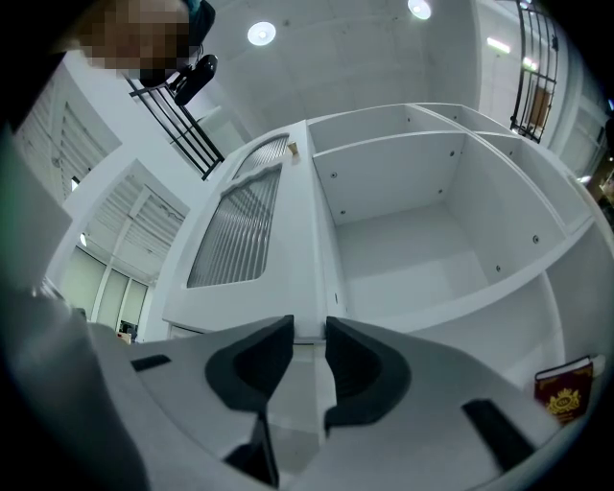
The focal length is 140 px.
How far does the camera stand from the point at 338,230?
0.467 metres

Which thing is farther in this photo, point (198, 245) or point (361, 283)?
point (361, 283)

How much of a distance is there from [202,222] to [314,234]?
11.41 inches

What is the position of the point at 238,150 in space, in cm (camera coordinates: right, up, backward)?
(-114.3, 152.7, -196.0)

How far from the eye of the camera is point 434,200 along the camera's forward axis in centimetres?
37.5

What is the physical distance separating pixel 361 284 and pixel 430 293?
7.00 inches

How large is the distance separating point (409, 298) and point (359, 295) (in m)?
0.125

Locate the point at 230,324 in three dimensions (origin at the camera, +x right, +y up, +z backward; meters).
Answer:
(-0.082, -0.084, -0.129)

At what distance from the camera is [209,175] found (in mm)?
1768

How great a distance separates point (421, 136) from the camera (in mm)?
225

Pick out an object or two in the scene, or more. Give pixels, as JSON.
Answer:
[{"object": "book", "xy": [565, 392]}]

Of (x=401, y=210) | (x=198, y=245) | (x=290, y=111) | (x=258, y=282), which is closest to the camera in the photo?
(x=258, y=282)

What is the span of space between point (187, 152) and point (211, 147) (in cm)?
51.1

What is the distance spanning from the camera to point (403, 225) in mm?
397

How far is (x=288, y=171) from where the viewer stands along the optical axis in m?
0.231

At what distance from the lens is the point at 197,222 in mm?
299

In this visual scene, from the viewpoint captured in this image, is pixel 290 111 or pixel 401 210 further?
pixel 290 111

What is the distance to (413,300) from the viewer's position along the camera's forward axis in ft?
0.956
